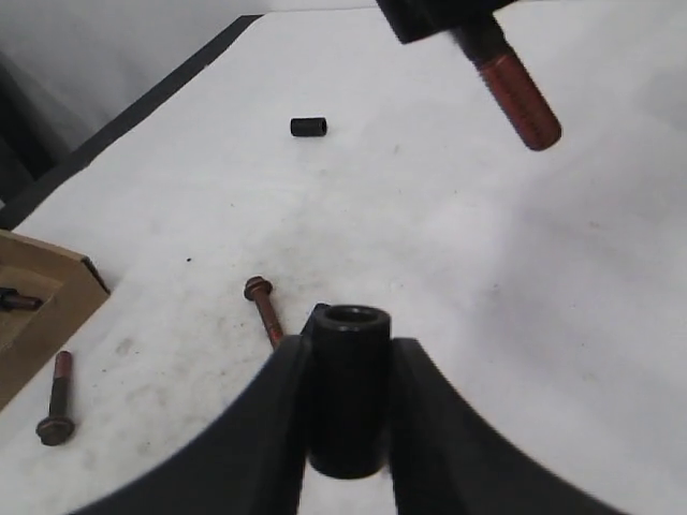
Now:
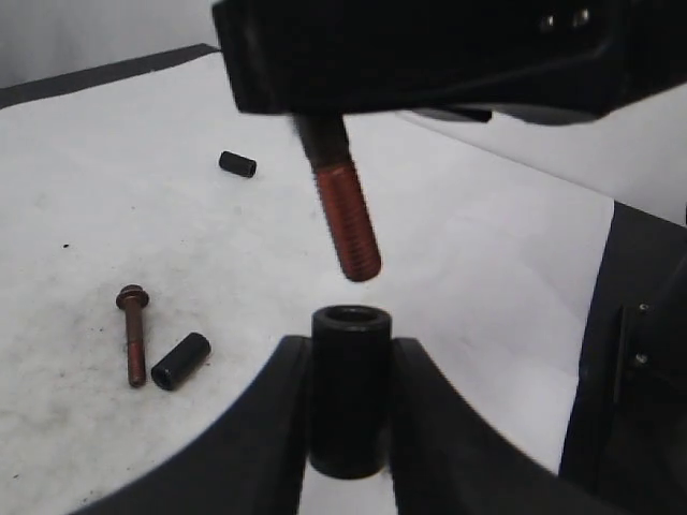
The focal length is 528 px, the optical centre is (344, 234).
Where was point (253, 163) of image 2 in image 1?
[323, 120]
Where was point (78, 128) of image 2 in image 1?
[163, 147]
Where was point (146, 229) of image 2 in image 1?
[249, 220]
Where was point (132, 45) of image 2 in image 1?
[182, 47]
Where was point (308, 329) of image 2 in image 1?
[425, 266]
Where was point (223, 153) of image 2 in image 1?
[292, 121]
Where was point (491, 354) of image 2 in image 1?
[628, 231]
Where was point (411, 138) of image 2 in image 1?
hidden
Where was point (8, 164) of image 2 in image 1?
[119, 203]
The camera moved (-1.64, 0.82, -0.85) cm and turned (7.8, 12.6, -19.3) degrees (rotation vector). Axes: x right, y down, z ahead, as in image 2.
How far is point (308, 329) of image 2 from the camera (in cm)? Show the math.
Match in image 1: (425, 266)
Lens distortion: small
With the camera's turn undone = (425, 266) rotated by (-7.8, -12.6, 19.3) degrees = (283, 344)
Disparity in x = 283 - 308 = -25 px
Pixels from centre = 283 - 344 = -61 px
Depth = (focal length × move right - pixels from centre × move ahead) / disparity = (528 × (-1.64) - (-61) × (-0.85)) / (-25) = (-865.92 - 51.85) / (-25) = -917.77 / (-25) = 36.7 cm
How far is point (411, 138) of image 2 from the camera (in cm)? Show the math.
Match in image 1: hidden, so can't triangulate
Estimated depth ≈ 68.4 cm
